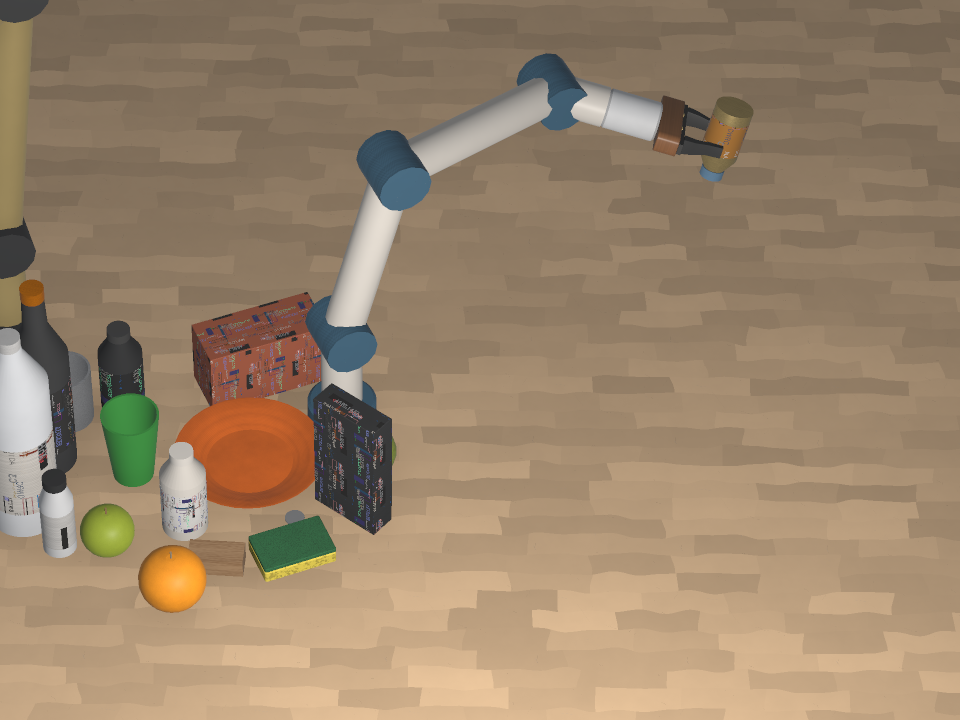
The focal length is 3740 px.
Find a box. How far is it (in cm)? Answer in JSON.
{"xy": [256, 351], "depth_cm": 478.0}
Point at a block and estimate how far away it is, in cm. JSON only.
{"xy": [220, 556], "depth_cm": 461.8}
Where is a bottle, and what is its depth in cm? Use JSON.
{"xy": [726, 135], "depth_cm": 474.4}
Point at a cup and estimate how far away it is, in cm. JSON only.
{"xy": [131, 437], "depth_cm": 465.2}
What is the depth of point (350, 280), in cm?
463.4
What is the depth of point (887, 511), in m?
4.727
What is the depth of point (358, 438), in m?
4.577
